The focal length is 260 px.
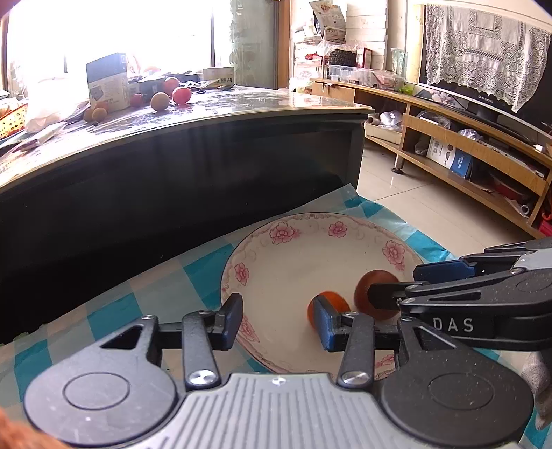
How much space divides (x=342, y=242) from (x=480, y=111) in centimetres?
123.5

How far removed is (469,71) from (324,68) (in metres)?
1.06

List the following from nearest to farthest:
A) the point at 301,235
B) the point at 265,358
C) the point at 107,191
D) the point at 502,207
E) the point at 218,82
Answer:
the point at 265,358 → the point at 107,191 → the point at 301,235 → the point at 218,82 → the point at 502,207

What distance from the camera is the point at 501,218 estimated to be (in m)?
0.87

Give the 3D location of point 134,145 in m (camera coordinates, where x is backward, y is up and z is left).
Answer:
(-0.184, 0.066, 0.115)

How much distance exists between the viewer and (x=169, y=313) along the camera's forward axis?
0.21 m

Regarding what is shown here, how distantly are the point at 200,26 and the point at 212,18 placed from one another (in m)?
0.14

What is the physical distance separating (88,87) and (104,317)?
468 mm

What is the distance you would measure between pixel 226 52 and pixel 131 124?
249.7 cm

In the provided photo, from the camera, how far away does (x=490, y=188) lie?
0.82 m

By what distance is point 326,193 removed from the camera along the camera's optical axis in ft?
1.09

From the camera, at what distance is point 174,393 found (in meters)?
0.05

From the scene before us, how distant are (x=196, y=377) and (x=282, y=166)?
245mm

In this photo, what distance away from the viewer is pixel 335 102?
304 mm

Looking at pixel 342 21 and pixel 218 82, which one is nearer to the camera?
pixel 218 82

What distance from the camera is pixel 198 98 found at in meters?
0.39

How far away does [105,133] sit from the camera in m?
0.20

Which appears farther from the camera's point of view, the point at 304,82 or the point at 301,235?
the point at 304,82

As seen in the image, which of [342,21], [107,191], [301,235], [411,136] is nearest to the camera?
[107,191]

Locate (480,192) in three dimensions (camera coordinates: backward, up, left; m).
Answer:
(-0.809, 0.144, -0.819)

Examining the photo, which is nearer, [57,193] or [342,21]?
[57,193]

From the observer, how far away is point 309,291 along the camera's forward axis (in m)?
0.22

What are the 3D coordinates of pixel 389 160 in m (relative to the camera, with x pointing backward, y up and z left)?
(-1.306, 0.356, -0.620)
